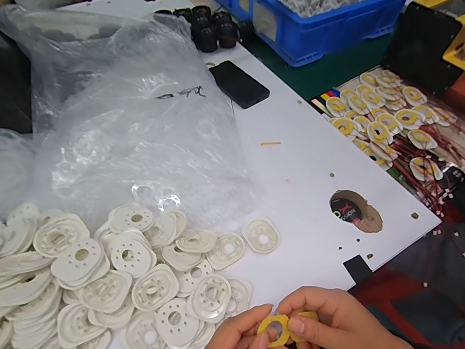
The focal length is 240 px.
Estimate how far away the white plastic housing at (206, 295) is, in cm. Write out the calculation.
Edges: (222, 276), (200, 320)
True size across the view ≈ 6.4 cm
Size in the image = √((222 - 200)² + (320 - 276)²) = 49 px
Depth = focal length × true size / size in the image = 240 × 6.4 / 49 = 31.3 cm
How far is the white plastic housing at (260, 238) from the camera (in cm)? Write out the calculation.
Edges: (251, 220), (272, 251)
True size across the view ≈ 5.8 cm
Size in the image = √((272 - 251)² + (251 - 220)²) = 37 px
Depth = focal length × true size / size in the image = 240 × 5.8 / 37 = 37.6 cm
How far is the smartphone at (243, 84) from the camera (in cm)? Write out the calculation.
Edges: (212, 67), (258, 103)
True size across the view ≈ 13.7 cm
Size in the image = √((258 - 212)² + (103 - 67)²) = 58 px
Depth = focal length × true size / size in the image = 240 × 13.7 / 58 = 56.7 cm
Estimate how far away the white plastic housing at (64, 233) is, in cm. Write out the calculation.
Edges: (35, 249), (82, 221)
True size across the view ≈ 7.4 cm
Size in the image = √((82 - 35)² + (249 - 221)²) = 55 px
Depth = focal length × true size / size in the image = 240 × 7.4 / 55 = 32.3 cm
